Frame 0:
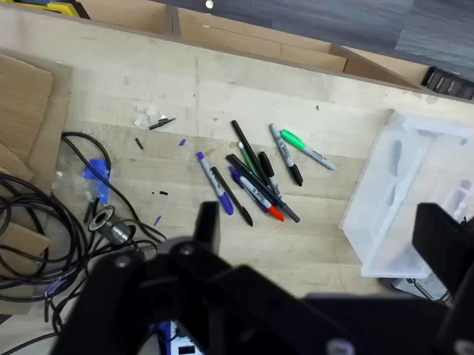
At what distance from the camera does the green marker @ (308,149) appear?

62.1 cm

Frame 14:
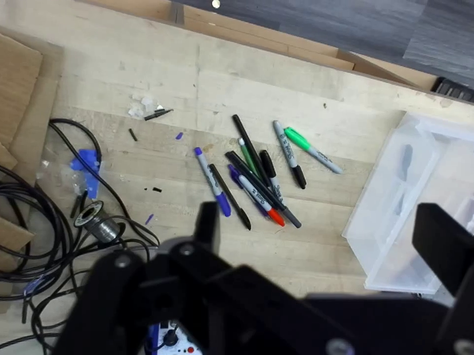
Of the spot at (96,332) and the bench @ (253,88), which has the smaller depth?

The spot at (96,332)

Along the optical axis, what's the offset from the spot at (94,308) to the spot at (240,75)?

42.7 cm

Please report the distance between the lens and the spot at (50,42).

46.1 cm

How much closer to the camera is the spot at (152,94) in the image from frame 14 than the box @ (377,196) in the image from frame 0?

15.3 cm

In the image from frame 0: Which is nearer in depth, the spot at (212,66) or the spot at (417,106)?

The spot at (212,66)

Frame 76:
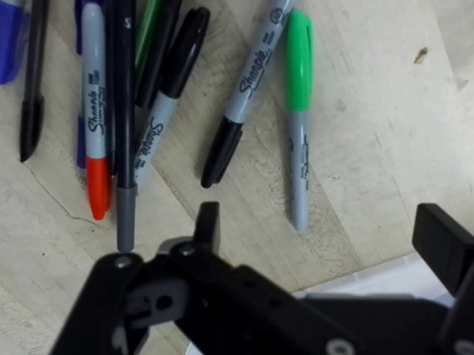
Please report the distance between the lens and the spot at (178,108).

22.2 cm

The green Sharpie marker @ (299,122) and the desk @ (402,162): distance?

7.2 cm

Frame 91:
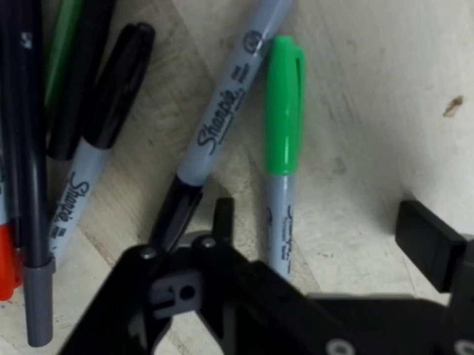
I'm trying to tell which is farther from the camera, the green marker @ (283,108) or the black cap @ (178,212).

The black cap

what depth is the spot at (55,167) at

15.8 cm

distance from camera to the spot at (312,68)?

13.5 cm

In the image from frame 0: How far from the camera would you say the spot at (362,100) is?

59.9 cm

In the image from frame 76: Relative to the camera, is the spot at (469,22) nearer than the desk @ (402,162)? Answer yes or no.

Yes

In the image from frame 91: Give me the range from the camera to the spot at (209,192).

16.3 cm

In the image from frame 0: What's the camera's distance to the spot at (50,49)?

49.0 cm

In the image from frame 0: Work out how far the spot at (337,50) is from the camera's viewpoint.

134.5 cm

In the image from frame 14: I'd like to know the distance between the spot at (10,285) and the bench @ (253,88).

50.5 cm

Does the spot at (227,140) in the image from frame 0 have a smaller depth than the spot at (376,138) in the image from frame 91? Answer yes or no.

No

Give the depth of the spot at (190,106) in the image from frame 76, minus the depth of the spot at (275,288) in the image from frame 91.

13.1 cm

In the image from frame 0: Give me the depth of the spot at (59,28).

47.8 cm

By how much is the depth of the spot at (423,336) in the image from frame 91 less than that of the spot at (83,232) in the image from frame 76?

19.5 cm

